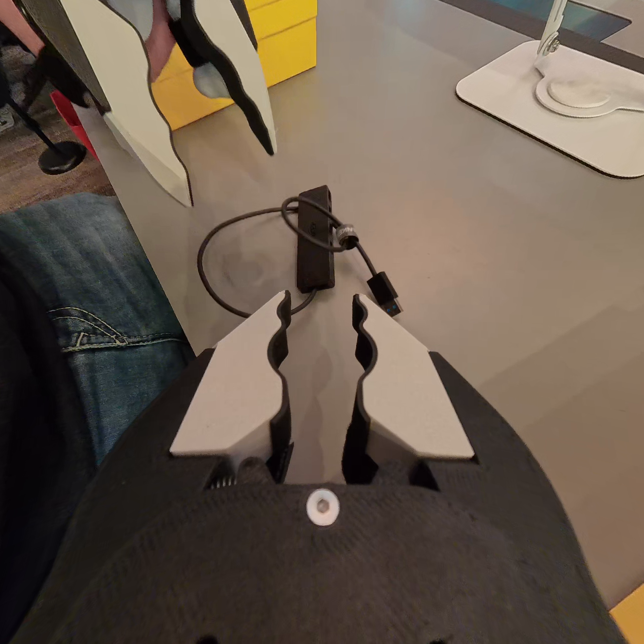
What's the distance from my viewpoint to the hub seen at (x=315, y=244)? Use cm.

23 centimetres

What's the distance from my viewpoint to the yellow box seen at (x=278, y=52)? Use cm.

35 centimetres

What's the distance from my viewpoint to the surface at (x=594, y=67)? Use cm.

32 centimetres

What's the distance from my viewpoint to the surface at (x=551, y=271)? Use cm.

23 centimetres

